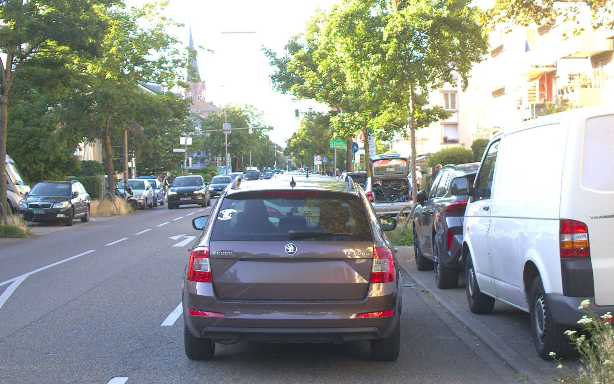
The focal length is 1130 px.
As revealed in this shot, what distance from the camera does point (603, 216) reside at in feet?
26.5

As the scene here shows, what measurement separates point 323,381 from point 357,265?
932 mm

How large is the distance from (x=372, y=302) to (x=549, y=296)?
5.38ft

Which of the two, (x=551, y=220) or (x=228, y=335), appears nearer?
(x=228, y=335)

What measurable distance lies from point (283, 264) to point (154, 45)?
37.8m

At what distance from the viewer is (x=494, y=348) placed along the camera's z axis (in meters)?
9.94

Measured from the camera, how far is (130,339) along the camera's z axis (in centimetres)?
1037

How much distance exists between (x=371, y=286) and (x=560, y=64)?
5446cm

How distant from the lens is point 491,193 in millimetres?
11479

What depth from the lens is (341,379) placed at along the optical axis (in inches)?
332

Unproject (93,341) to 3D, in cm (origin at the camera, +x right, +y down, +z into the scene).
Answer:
(-194, 135, 1022)

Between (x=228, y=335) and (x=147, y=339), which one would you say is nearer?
(x=228, y=335)

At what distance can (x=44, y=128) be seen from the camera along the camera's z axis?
169 ft

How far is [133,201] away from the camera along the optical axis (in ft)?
162

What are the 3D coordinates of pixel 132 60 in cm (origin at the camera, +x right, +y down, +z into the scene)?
(-696, -522, 4495)

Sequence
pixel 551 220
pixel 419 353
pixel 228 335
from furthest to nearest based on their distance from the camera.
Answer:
pixel 419 353
pixel 551 220
pixel 228 335

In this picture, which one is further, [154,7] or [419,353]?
[154,7]

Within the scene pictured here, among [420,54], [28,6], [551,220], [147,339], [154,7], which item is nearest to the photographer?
[551,220]

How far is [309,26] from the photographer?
176 feet

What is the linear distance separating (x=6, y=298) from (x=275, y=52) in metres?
43.3

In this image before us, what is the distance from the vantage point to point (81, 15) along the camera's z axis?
30.9 metres

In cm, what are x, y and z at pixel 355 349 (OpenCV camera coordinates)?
(36, 115, 832)

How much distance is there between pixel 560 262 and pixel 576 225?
1.04ft
